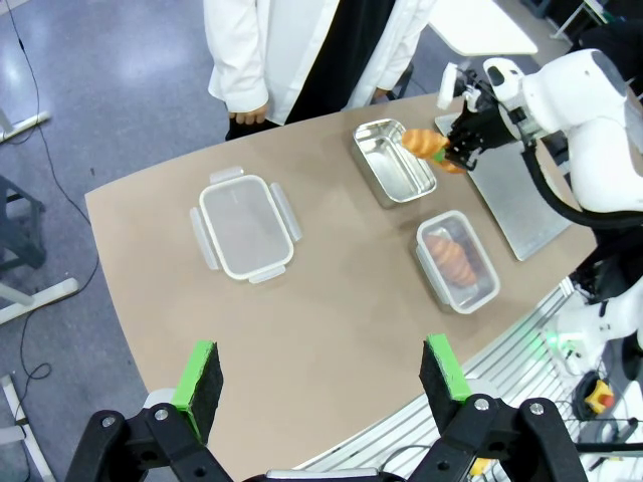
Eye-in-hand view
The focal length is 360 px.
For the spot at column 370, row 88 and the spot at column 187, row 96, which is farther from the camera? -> The spot at column 187, row 96
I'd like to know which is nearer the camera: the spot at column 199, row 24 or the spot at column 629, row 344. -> The spot at column 629, row 344
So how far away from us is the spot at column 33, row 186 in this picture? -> About 1.36 metres
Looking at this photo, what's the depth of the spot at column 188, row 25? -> About 1.89 metres
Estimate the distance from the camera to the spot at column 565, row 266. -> About 0.82 metres
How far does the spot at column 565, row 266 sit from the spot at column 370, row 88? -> About 0.69 metres
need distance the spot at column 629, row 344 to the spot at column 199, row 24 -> About 2.80 metres
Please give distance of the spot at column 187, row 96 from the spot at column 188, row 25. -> About 0.65 metres
